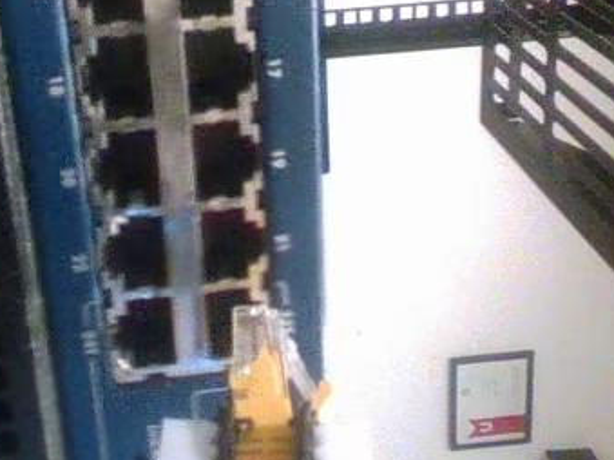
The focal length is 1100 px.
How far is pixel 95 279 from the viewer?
0.554 ft

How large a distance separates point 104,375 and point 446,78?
2.767 metres

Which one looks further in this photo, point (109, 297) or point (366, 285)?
point (366, 285)

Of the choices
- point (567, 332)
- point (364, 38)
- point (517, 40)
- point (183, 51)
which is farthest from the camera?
point (567, 332)

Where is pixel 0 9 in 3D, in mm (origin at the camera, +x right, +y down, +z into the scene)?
(-42, -30, 149)

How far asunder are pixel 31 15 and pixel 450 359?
334.4 cm

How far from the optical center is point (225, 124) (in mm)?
164

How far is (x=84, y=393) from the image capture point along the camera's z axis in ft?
0.579

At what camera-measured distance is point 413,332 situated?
3362mm

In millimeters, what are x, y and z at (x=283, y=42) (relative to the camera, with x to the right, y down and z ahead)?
(-3, -27, 157)

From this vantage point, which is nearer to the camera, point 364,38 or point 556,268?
point 364,38

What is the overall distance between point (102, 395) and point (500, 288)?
3.192m

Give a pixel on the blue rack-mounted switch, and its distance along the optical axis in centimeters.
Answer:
[19, 47], 15.1 centimeters

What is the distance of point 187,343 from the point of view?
177mm

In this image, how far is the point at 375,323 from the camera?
3.316m

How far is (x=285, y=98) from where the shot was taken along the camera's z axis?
16.1cm

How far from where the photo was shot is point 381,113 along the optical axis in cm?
290.4

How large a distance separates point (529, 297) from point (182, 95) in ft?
10.712
